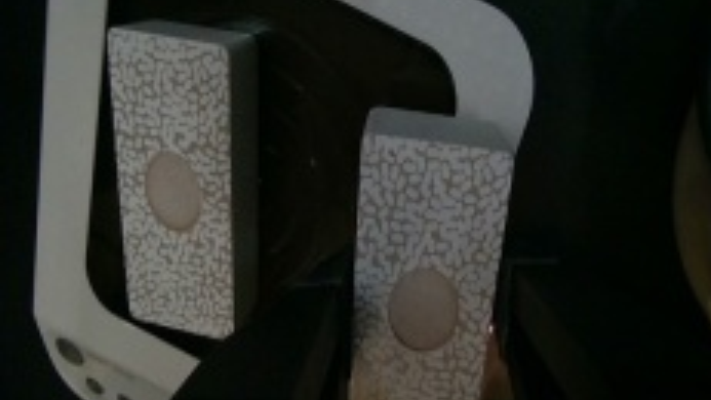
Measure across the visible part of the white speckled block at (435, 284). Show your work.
True span ≈ 3.5 cm
Opposite edges: (355, 274), (489, 291)
Span in the image = √((489 - 355)² + (291 - 274)²) = 135 px
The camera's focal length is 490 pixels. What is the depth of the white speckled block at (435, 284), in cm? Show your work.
Depth = focal length × true span / span in the image = 490 × 3.5 / 135 = 12.7 cm
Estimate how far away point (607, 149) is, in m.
0.17
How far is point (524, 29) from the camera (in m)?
0.16
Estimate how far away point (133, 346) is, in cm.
18.7
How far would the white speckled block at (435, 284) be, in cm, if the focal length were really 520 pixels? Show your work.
Depth = focal length × true span / span in the image = 520 × 3.5 / 135 = 13.5 cm
